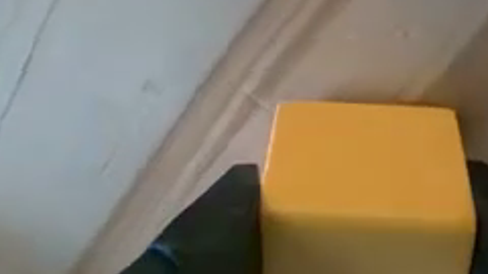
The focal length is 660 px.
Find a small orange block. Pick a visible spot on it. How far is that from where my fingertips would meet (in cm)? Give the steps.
Where the fingertips would meet: at (358, 200), depth ~ 11.0 cm
Small orange block: at (367, 201), depth ~ 8.6 cm
Ahead = object depth - fingertip depth = 8.6 - 11.0 = -2.4 cm
Right of the fingertips ~ -0.1 cm
Down from the fingertips ~ -0.4 cm
Total distance = sqrt(ahead**2 + right**2 + down**2) = sqrt((-2.4)**2 + (-0.1)**2 + (-0.4)**2) = 2.4 cm
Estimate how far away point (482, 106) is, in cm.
10.5
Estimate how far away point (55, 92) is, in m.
0.11
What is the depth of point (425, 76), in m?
0.10
